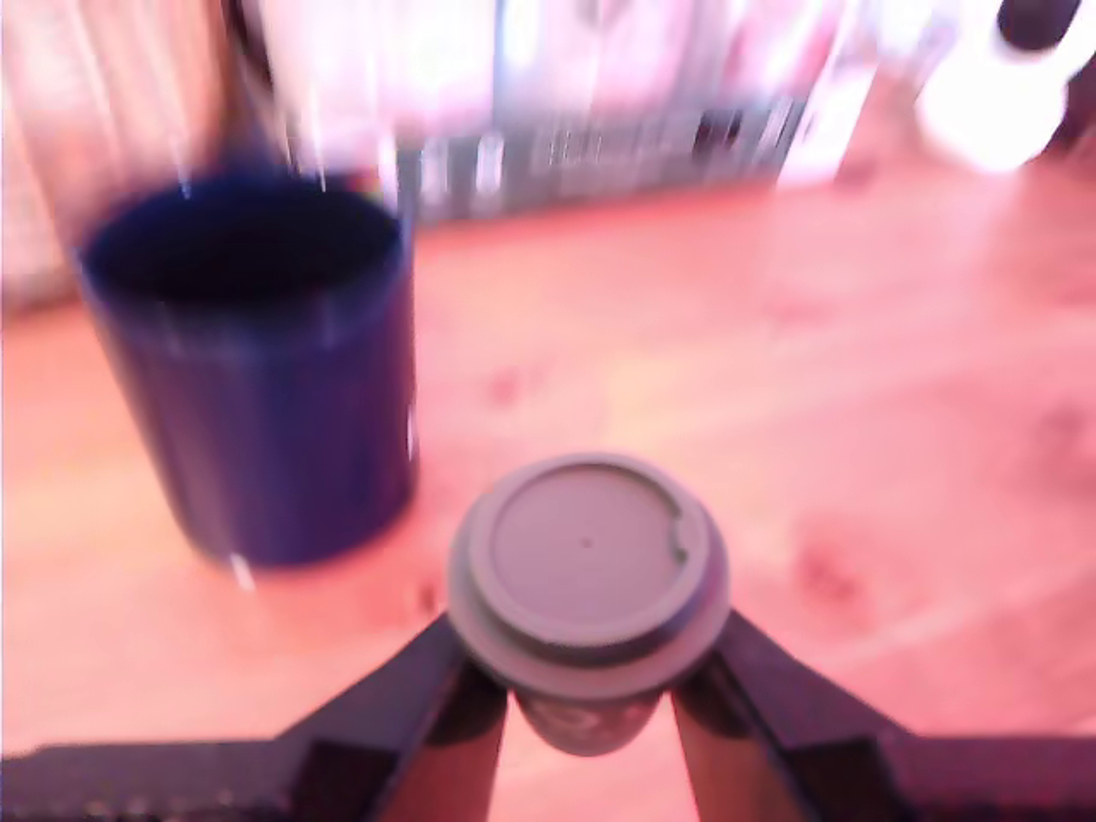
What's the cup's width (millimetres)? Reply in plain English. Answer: 73mm wide.
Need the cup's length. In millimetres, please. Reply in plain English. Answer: I'd put the cup at 116mm.
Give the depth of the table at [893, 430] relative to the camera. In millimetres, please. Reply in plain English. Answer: Its depth is about 309mm.
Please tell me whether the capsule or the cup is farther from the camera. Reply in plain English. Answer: The cup is farther.
